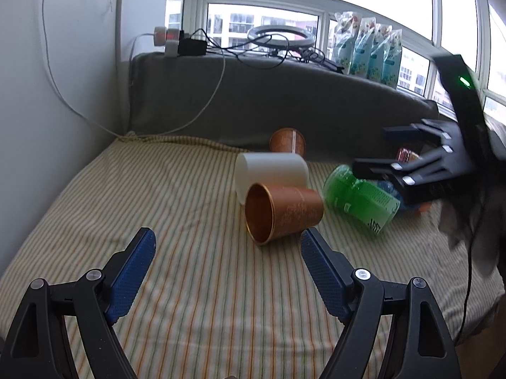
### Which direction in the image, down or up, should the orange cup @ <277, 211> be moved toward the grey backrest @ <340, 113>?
up

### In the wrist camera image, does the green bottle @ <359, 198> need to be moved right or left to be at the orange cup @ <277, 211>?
left

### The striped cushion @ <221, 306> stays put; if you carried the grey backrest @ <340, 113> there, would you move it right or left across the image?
left

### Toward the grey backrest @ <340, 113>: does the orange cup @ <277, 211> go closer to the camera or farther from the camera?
farther

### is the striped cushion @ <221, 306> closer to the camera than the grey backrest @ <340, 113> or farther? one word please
closer

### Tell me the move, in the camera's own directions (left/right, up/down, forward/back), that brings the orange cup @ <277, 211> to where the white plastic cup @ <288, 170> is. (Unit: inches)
right by 1, up by 2, forward by 3

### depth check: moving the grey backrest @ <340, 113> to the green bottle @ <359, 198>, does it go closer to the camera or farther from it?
closer

